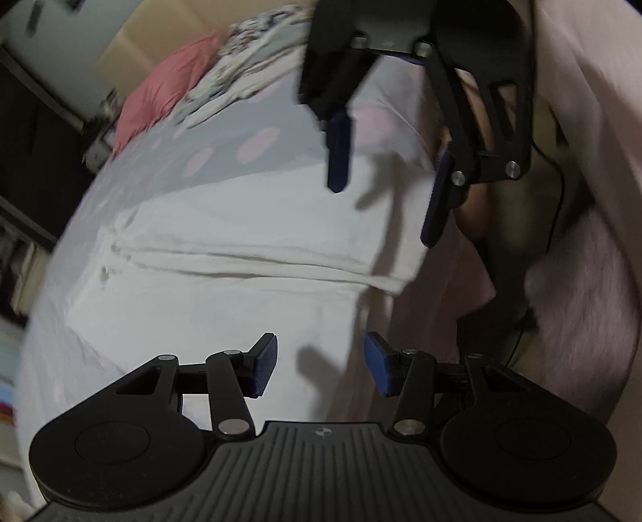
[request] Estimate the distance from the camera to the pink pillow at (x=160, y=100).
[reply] Relative to the camera, the pink pillow at (x=160, y=100) sits at a depth of 35.7 inches.
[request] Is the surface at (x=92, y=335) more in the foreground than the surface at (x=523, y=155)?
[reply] no
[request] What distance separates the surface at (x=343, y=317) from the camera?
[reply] In camera coordinates, the surface at (x=343, y=317) has a depth of 7.2 inches.
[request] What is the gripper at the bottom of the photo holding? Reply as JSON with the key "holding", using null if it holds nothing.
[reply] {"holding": null}
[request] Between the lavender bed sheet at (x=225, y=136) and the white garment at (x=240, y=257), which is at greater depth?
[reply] For the lavender bed sheet at (x=225, y=136) versus the white garment at (x=240, y=257), the deeper object is the lavender bed sheet.
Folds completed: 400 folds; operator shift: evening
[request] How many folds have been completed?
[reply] 400 folds
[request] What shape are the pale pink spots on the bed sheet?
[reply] Rounded ovals
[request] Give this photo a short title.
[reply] Robot grippers over white cloth on a bed
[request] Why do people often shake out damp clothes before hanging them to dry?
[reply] Shaking them out loosens creases and helps them dry with fewer wrinkles.
